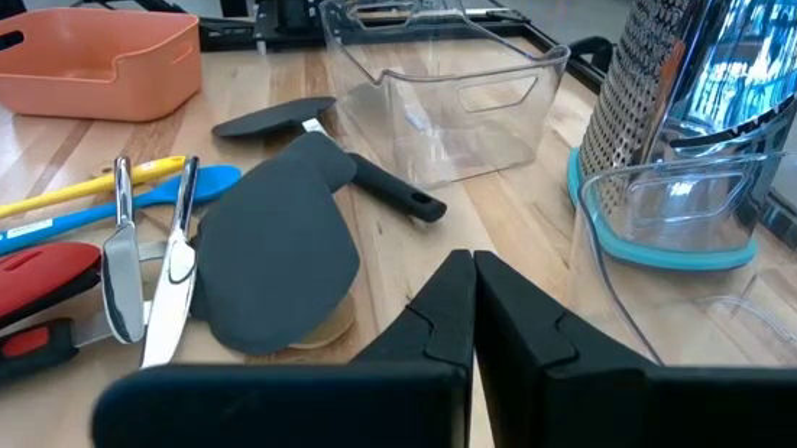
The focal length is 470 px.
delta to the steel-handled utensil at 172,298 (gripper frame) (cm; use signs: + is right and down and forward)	-16, 10, 14
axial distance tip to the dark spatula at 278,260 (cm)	15
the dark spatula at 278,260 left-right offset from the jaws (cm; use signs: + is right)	-10
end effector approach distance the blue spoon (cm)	27
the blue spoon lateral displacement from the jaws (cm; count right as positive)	-19
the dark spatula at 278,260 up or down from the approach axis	down
